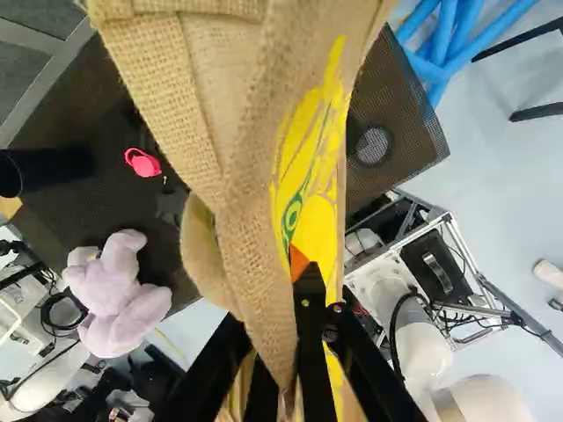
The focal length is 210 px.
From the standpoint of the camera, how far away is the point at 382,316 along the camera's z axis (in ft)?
1.91

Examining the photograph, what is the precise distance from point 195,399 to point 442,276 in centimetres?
83.7

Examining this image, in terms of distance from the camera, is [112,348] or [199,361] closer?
[199,361]

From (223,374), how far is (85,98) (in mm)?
663

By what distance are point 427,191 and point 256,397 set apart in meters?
1.34

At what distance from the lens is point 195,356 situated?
171.5 centimetres

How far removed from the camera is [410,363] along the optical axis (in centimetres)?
43.5

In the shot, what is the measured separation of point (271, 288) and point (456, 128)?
1363mm

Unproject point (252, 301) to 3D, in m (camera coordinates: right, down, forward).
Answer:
(-0.015, 0.033, 0.084)

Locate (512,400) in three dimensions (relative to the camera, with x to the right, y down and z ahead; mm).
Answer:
(344, 281, 303)

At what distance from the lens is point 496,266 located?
1275mm

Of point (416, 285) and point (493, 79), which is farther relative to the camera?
point (493, 79)

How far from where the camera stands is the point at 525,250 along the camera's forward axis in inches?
48.34

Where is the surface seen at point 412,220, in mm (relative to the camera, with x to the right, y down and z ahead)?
(408, 5, 700)

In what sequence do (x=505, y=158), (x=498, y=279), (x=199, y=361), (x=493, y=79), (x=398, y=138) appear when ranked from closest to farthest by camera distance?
(x=199, y=361) < (x=398, y=138) < (x=493, y=79) < (x=505, y=158) < (x=498, y=279)

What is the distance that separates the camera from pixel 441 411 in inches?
13.51

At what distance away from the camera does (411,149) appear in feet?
1.56

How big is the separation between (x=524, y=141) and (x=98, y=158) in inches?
69.86

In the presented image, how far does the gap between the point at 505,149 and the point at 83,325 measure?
1.84 meters

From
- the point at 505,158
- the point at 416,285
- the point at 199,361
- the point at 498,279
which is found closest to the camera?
the point at 199,361

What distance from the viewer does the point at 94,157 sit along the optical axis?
0.51m

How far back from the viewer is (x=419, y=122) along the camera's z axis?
1.488 ft

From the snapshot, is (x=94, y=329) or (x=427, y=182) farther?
(x=427, y=182)
